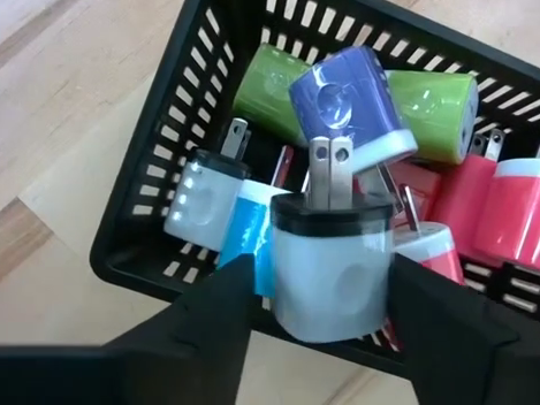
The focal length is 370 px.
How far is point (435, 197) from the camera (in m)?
0.144
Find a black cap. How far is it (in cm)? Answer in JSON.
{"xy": [362, 220], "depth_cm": 8.7}
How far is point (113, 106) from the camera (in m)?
0.162
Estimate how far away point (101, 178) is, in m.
0.162
